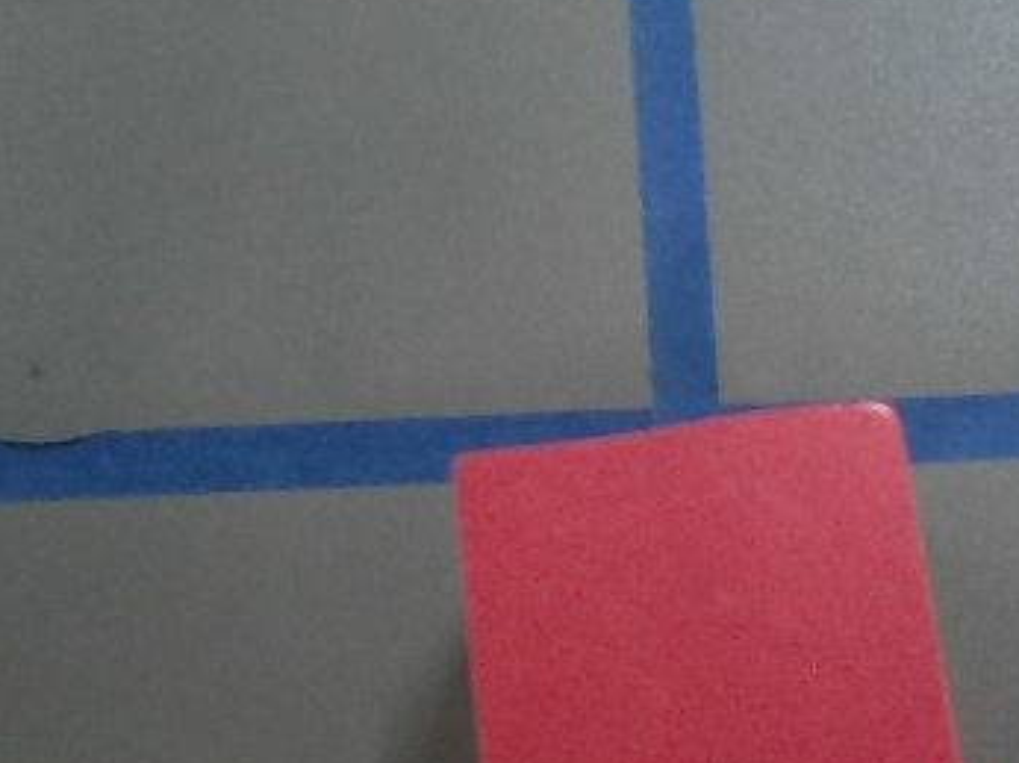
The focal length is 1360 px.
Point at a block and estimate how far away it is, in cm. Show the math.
Location: (711, 681)
Edges: (476, 691), (933, 623)
Size in the image = √((933 - 476)² + (691 - 623)²) = 462 px
Physical size ≈ 5.0 cm
Distance from the camera = focal length · physical size / size in the image = 1360 · 5.0 / 462 = 14.7 cm
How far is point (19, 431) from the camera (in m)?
0.204
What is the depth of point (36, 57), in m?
0.215
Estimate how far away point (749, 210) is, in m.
0.208
